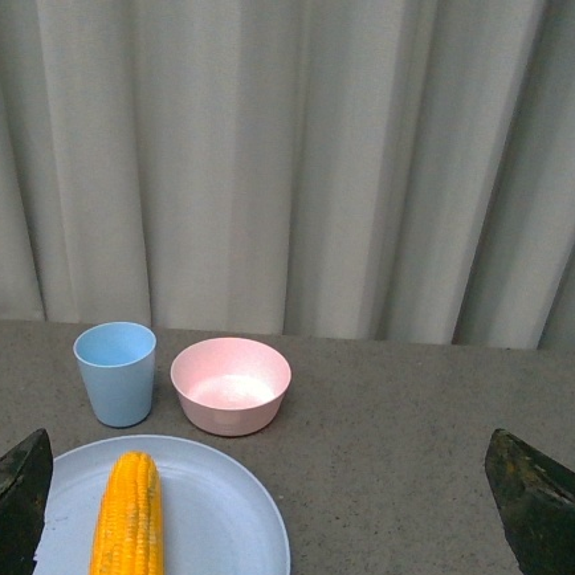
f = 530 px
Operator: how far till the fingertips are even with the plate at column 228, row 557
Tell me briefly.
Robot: Estimated 6.8 inches.
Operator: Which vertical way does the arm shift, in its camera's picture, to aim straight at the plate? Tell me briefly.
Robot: Looks like down.
